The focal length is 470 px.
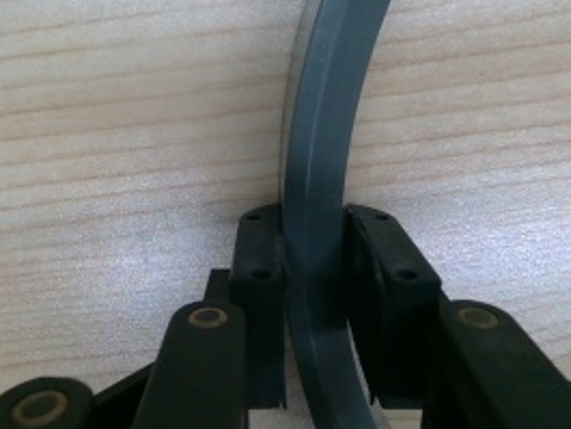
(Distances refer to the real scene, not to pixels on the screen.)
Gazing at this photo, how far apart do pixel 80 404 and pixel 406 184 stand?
0.259 ft

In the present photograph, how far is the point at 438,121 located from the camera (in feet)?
0.340

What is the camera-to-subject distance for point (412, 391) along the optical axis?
0.077 m

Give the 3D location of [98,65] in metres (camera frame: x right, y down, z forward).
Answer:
(-0.041, -0.032, 0.100)

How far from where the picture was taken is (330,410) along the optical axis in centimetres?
9.1

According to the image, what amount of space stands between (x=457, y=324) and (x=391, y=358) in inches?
0.51

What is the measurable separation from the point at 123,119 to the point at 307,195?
1.85 inches

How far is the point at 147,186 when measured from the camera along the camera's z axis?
0.106 m

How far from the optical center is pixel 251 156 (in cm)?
10.5

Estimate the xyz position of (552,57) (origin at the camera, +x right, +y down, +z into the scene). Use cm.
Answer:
(5.6, -3.3, 10.1)

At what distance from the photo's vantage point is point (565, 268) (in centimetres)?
11.2

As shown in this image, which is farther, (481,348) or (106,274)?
(106,274)

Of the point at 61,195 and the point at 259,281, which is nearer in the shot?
the point at 259,281

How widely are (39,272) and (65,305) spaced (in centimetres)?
1.0

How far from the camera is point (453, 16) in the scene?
0.099m

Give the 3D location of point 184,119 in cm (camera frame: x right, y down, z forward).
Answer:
(-2.2, -2.1, 10.3)

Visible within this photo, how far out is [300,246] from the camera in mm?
86

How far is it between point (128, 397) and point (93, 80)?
0.223 feet

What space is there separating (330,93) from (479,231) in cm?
5.4

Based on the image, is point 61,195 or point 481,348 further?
point 61,195

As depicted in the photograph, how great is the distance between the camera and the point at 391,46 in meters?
0.100
